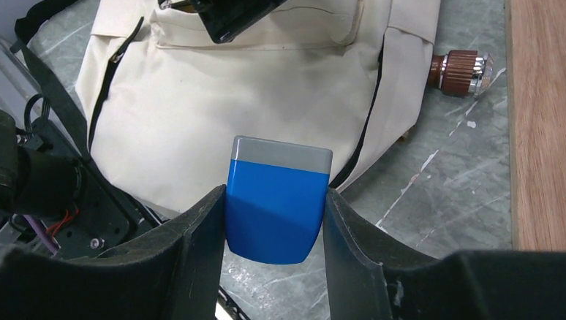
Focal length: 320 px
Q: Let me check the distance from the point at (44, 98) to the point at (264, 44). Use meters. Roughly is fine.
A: 0.27 m
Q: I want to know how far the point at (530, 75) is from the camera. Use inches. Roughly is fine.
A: 10 in
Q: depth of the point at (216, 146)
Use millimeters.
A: 299 mm
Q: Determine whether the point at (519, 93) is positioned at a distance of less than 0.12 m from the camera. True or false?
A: false
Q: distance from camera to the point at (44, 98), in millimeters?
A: 374 mm
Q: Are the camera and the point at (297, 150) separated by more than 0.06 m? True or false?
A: true
